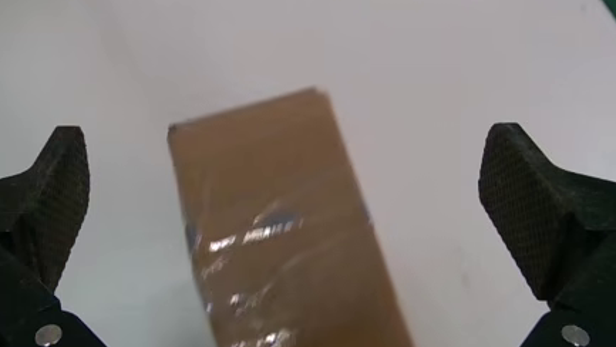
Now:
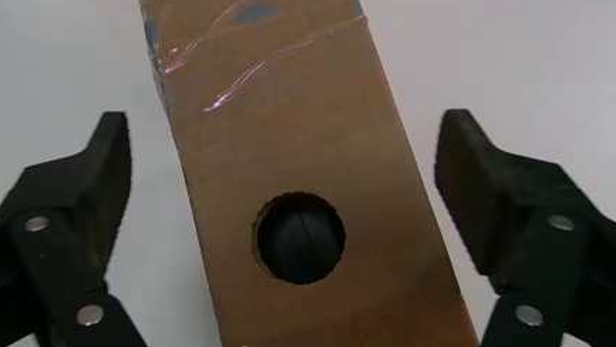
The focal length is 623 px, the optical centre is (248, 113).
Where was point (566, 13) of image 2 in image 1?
[543, 135]
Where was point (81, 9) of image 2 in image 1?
[95, 128]
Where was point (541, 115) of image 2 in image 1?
hidden
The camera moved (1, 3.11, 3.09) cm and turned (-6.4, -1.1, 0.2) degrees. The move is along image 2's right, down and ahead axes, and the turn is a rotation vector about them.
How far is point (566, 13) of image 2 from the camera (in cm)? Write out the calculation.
Same point in image 1: (543, 135)
Lens distortion: small
Without the rotation = (543, 135) rotated by (6.4, 1.1, -0.2) degrees = (558, 64)
Disparity in y = 64 - 13 = 51 px
Pixels from centre = 64 - 113 = -49 px
Depth = (focal length * move down - pixels from centre * move ahead) / disparity = (623 * 3.11 - (-49) * 3.09) / 51 = (1937.53 - (-151.41)) / 51 = 2088.94 / 51 = 41.0 cm
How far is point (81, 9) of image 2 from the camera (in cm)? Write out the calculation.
Same point in image 1: (95, 128)
Lens distortion: small
Without the rotation = (95, 128) rotated by (6.4, 1.1, -0.2) degrees = (107, 59)
Disparity in y = 59 - 9 = 50 px
Pixels from centre = 59 - 113 = -54 px
Depth = (focal length * move down - pixels from centre * move ahead) / disparity = (623 * 3.11 - (-54) * 3.09) / 50 = (1937.53 - (-166.86)) / 50 = 2104.39 / 50 = 42.1 cm
